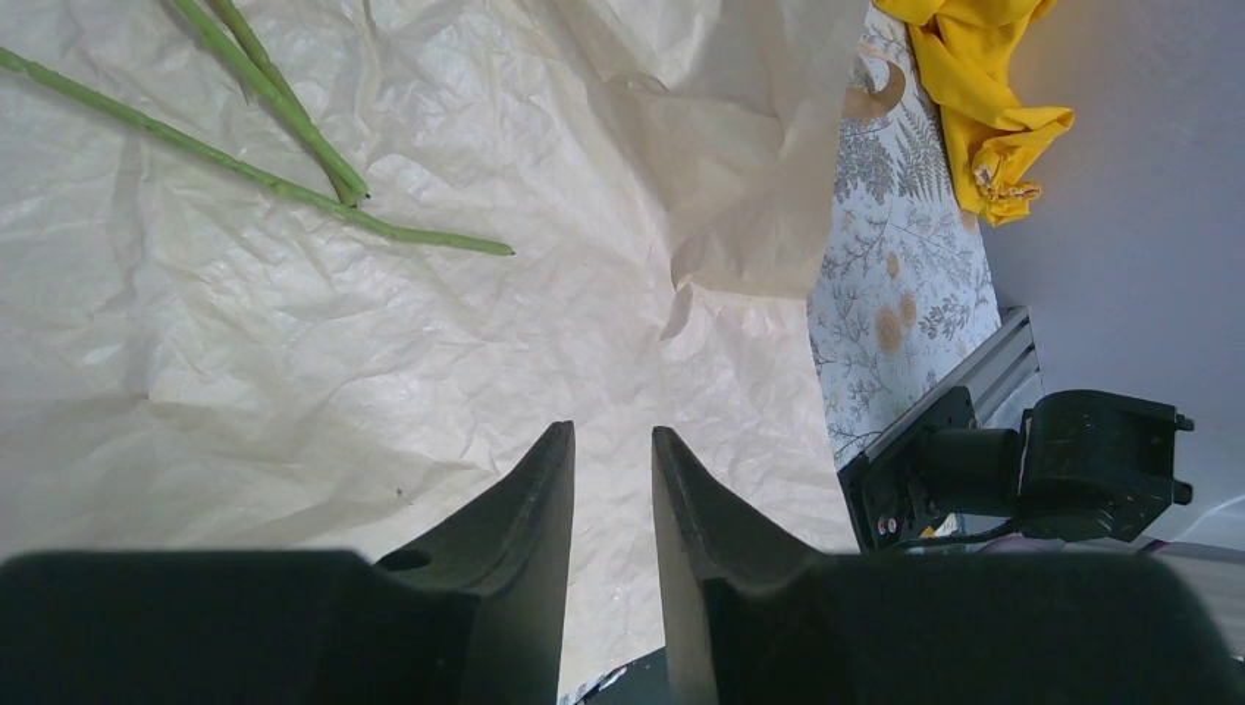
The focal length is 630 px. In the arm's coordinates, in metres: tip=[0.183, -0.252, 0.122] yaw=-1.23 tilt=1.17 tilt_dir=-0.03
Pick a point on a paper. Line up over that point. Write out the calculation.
Paper: at (282, 378)
Where the gripper would land: (421, 446)
Gap right in the picture ≈ -0.049 m
Gap up in the picture ≈ 0.021 m
Picture right, in the arm's axes = (cos(yaw), sin(yaw)) = (cos(-1.23), sin(-1.23)) = (0.334, -0.942)
Picture up, in the arm's axes = (-sin(yaw), cos(yaw)) = (0.942, 0.334)
Move = gap right × picture right + gap up × picture up = -0.049 × (0.334, -0.942) + 0.021 × (0.942, 0.334) = (0.003, 0.053) m
New position = tip + move = (0.183, -0.252) + (0.003, 0.053) = (0.186, -0.199) m
Length of the move = √(0.003² + 0.053²) = 0.053 m
Lined up before moving (within 0.02 m)? 0.053 ≥ 0.02, so no
